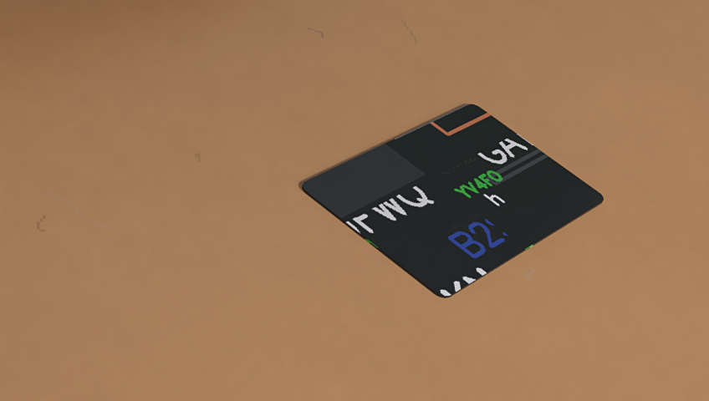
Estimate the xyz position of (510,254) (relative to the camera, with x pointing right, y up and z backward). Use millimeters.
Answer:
(44, -15, -468)

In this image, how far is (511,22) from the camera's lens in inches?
22.68

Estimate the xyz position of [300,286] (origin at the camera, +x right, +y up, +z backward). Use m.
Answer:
(-0.014, -0.022, -0.430)

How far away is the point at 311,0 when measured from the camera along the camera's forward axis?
1.794 feet

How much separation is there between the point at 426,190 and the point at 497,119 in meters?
0.053

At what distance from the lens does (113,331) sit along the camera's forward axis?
397 millimetres

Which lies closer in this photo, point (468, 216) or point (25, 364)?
point (25, 364)

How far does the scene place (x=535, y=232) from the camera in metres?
0.480

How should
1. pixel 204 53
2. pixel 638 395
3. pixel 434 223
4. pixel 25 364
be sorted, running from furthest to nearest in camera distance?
pixel 204 53 → pixel 434 223 → pixel 638 395 → pixel 25 364

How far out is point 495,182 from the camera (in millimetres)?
494

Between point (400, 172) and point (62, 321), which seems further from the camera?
point (400, 172)

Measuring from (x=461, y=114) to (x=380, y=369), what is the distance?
0.127 metres

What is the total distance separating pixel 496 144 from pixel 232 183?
9.4 cm

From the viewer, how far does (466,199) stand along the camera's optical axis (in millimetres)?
483

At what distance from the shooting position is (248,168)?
1.522 ft

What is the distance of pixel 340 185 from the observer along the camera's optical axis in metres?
0.469

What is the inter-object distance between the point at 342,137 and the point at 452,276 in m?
0.062

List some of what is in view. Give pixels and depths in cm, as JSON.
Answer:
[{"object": "card", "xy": [453, 198], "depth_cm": 48.1}]
